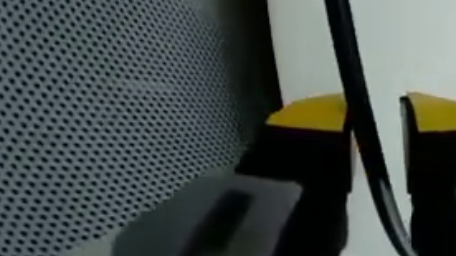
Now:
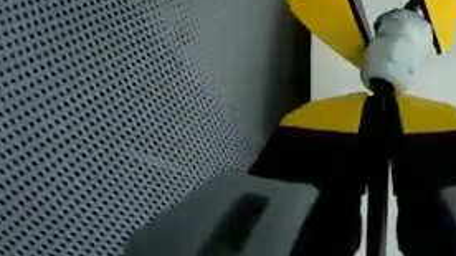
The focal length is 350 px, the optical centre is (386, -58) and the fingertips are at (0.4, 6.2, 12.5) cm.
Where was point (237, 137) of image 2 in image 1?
[203, 38]
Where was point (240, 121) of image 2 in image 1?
[204, 19]
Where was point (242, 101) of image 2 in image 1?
out of view
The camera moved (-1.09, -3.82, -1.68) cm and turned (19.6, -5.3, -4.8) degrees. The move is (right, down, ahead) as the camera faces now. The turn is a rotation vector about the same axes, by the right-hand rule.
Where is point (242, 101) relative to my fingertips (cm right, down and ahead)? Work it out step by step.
Match in image 1: out of view, so can't triangulate
Estimated depth ≈ 19.6 cm
Right of the camera ≈ -9.3 cm
Down from the camera ≈ 10.3 cm
Offset = (right, down, depth) − fingertips = (-9.3, 10.3, 19.6) − (0.4, 6.2, 12.5) = (-9.7, 4.1, 7.1) cm
Would the fingertips close on that exact spot? no
